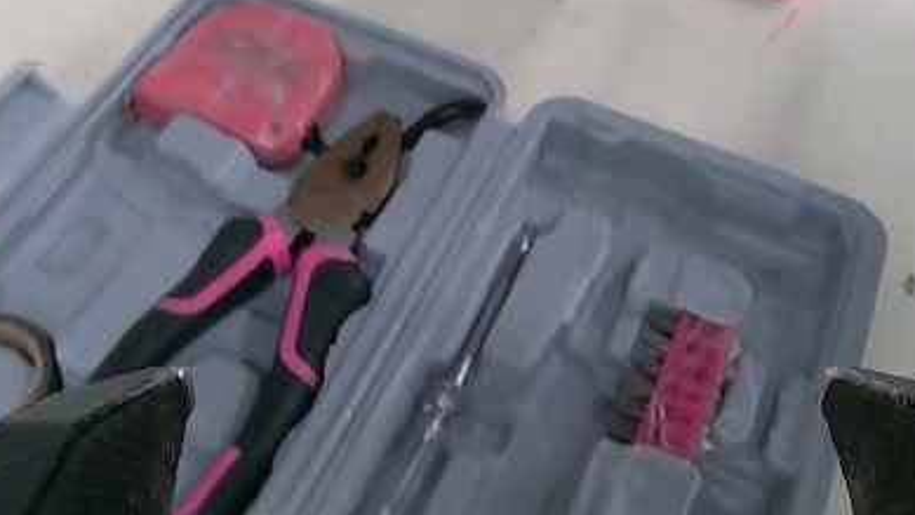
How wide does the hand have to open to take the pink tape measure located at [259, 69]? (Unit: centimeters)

5.9 cm

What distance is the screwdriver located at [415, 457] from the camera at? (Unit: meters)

0.244 m

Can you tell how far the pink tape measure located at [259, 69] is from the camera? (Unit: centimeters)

30.1 cm

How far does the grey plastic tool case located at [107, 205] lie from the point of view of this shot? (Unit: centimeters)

28.2 cm

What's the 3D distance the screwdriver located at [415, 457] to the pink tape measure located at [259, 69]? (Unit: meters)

0.141 m

